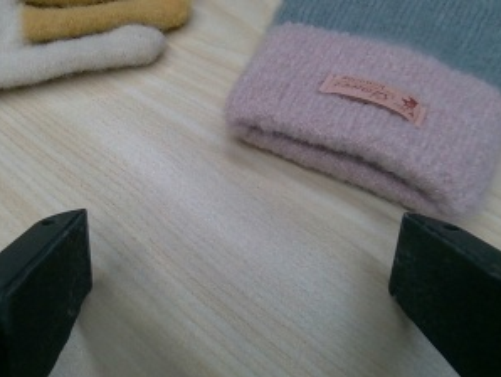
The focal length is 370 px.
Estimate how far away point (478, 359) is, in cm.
6.4
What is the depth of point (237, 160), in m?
0.121
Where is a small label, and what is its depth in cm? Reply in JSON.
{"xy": [363, 90], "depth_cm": 11.2}
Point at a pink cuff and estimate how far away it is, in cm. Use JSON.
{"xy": [426, 164], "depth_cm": 9.9}
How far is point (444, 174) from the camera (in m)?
0.098
